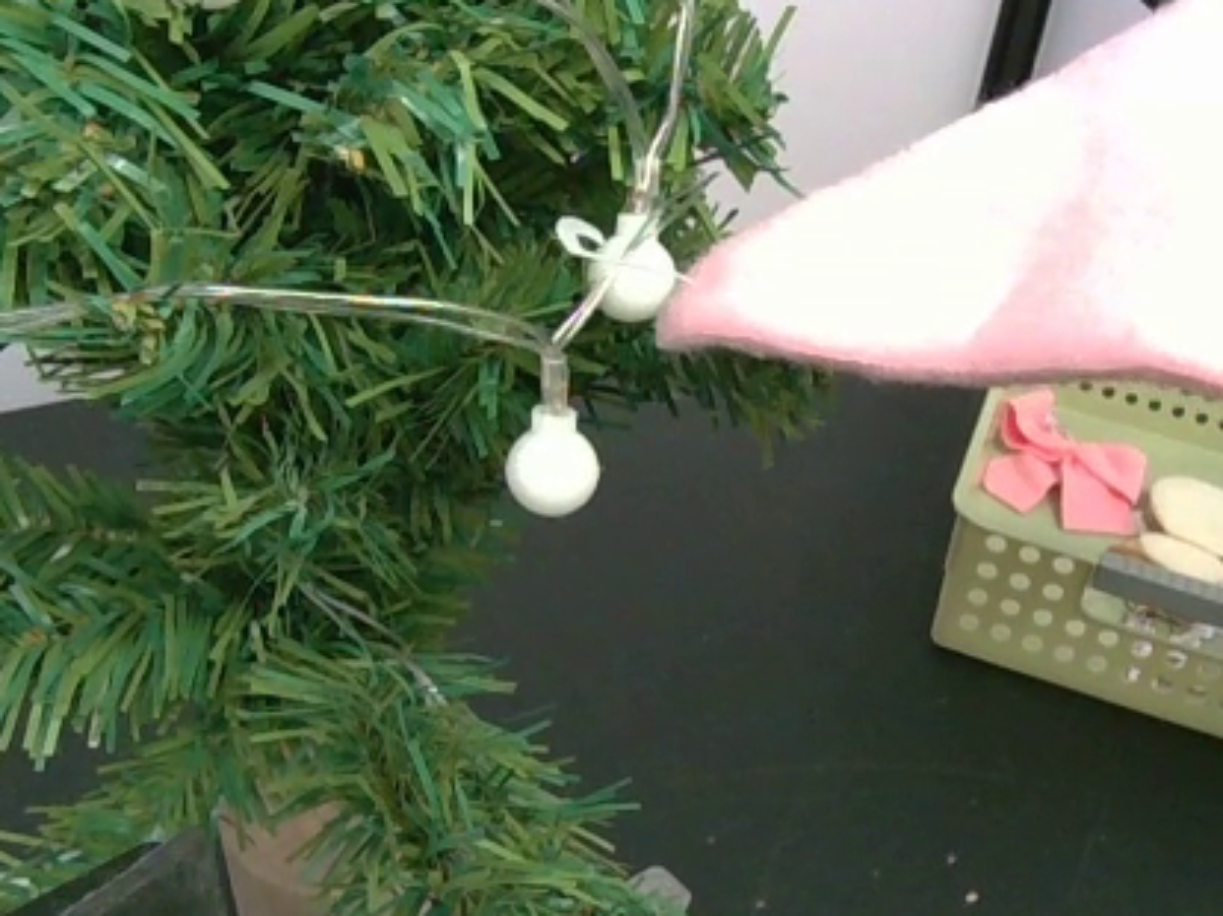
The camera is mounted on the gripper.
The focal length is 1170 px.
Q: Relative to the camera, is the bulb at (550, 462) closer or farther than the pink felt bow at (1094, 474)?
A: closer
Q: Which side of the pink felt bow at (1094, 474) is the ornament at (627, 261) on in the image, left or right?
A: left
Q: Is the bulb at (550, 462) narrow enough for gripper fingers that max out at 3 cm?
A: yes
